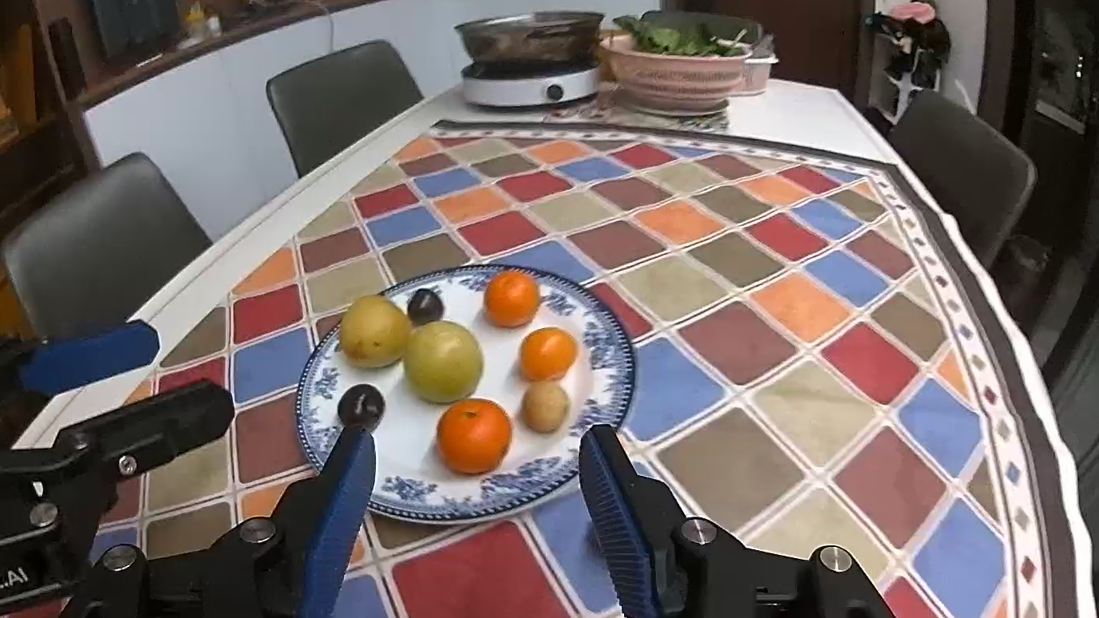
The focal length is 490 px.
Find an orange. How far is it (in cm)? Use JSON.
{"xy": [476, 429], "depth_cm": 24.2}
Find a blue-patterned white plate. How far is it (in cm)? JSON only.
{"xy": [418, 487], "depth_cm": 24.5}
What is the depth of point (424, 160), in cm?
64.4
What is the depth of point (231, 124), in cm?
102.8
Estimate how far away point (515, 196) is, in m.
0.52
